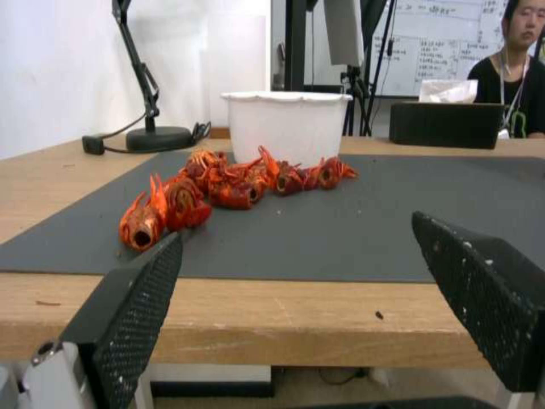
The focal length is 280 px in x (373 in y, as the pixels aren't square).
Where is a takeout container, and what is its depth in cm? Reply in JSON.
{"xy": [298, 125], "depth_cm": 39.7}
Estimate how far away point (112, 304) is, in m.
0.077
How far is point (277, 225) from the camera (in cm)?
28.3
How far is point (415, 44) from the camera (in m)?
2.322
